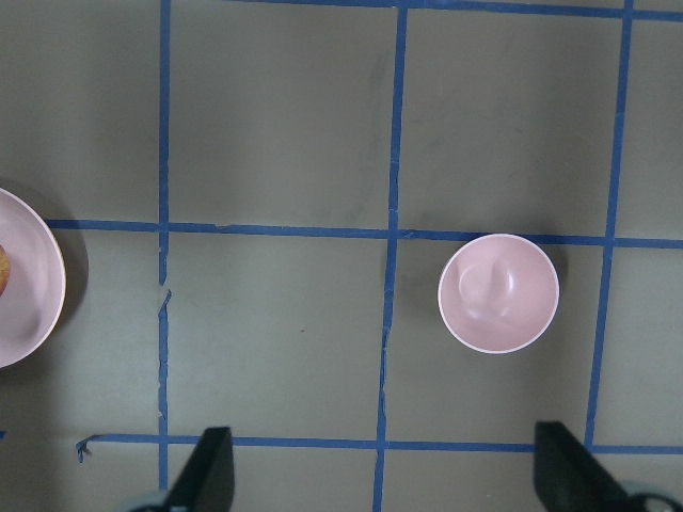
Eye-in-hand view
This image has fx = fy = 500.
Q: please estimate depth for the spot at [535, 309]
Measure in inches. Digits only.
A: 19.8
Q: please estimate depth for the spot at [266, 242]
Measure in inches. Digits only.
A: 20.6
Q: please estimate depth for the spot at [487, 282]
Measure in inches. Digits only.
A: 20.9
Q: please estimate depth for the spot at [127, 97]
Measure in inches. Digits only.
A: 19.8
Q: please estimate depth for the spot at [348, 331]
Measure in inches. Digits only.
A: 21.1
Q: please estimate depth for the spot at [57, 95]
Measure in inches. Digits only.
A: 19.8
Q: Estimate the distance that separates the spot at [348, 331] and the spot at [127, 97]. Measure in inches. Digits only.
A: 13.1
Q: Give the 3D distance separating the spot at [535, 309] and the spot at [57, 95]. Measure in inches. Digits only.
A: 21.0
